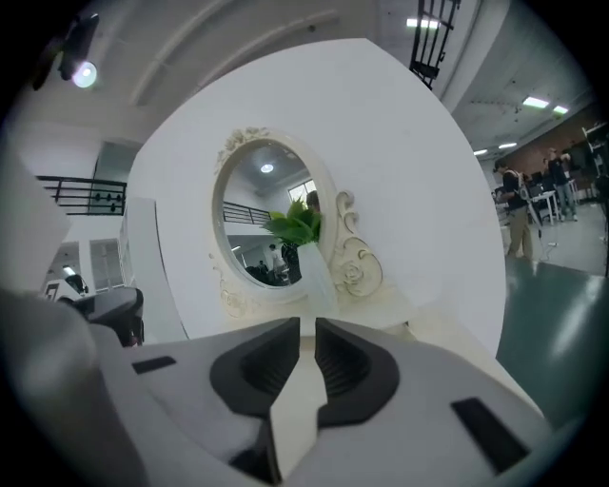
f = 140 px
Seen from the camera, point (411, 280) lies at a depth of 354 millimeters.
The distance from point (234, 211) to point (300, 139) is 394 millimeters.
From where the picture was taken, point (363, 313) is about 354 millimeters away.
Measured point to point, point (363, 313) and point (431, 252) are 261 millimeters apart.
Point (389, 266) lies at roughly 370 millimeters from the camera.
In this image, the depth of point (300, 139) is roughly 411 millimeters.
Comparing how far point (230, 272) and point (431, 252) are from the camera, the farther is point (230, 272).
